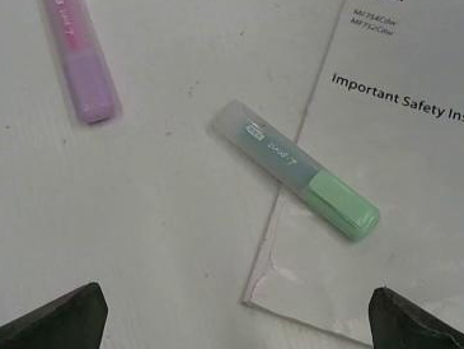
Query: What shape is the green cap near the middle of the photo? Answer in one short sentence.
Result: It is a rectangle with rounded corners.
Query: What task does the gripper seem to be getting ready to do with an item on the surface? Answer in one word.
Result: Grasping
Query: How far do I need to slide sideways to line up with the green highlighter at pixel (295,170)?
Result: 1.1 inches right.
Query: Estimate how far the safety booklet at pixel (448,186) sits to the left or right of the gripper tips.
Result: 4.9 inches right.
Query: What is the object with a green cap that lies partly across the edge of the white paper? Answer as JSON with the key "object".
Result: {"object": "highlighter"}
